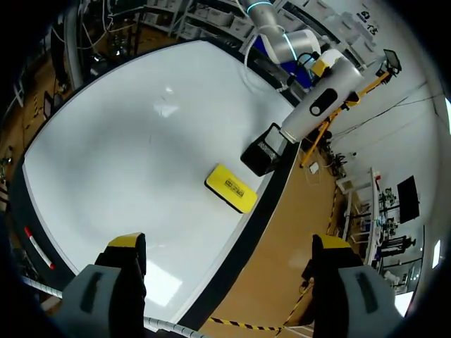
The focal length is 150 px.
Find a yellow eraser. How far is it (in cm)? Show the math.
Pixel: (221, 181)
Opposite edges: (211, 172), (252, 207)
Span in pixels = √((252 - 211)² + (207 - 172)²) = 54 px
Actual span ≈ 11.0 cm
Depth = focal length · actual span / span in pixels = 150 · 11.0 / 54 = 30.6 cm
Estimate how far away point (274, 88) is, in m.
0.562
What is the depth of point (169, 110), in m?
0.319
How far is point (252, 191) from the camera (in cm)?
31.2
